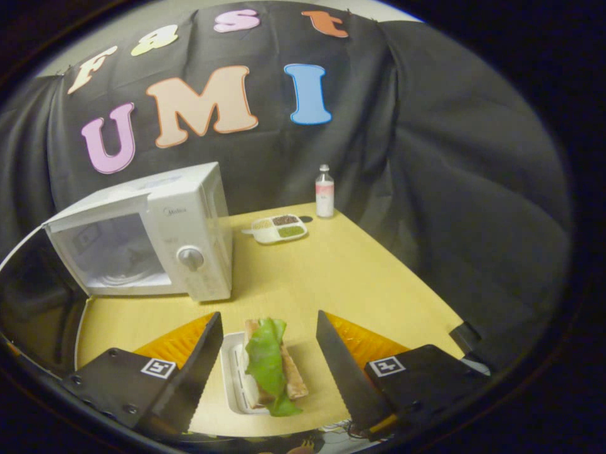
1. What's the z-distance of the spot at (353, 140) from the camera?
Somewhere near 77.1 centimetres.
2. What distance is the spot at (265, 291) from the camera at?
Maybe 40.0 centimetres.
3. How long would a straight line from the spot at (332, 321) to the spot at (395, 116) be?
Close to 98.6 centimetres.
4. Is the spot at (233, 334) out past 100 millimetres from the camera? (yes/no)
Yes
